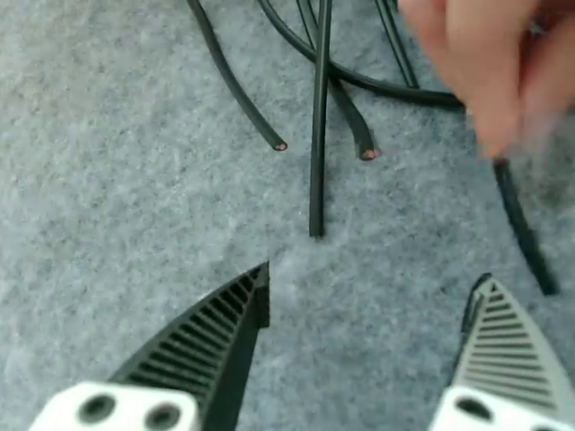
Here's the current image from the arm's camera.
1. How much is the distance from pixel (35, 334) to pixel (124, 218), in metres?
0.060
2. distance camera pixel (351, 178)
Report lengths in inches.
5.7
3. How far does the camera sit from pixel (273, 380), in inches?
5.3
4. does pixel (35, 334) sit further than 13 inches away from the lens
Nope.
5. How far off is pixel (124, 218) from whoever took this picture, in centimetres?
17.0
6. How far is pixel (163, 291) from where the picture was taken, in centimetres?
15.5
